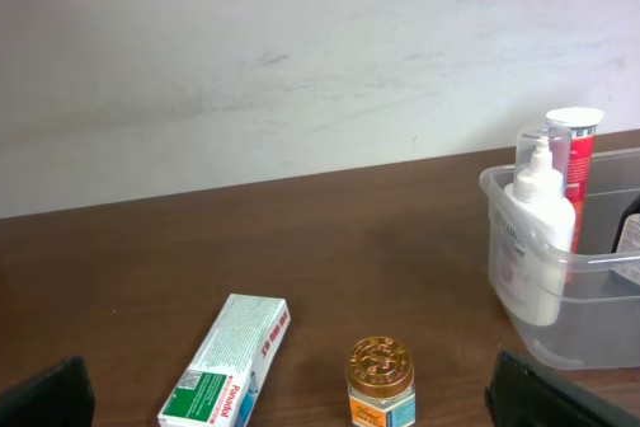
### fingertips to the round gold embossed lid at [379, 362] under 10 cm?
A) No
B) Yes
A

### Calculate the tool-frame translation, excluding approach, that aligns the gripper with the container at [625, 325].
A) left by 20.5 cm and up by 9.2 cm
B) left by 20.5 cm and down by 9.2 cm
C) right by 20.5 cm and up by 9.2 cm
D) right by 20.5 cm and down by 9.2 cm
D

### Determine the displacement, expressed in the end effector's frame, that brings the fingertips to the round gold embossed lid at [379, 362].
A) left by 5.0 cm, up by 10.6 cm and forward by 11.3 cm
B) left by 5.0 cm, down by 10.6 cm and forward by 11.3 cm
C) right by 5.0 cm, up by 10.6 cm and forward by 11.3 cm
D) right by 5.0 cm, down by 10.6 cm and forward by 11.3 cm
D

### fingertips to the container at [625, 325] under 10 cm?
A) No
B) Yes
A

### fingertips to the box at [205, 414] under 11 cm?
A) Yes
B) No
B

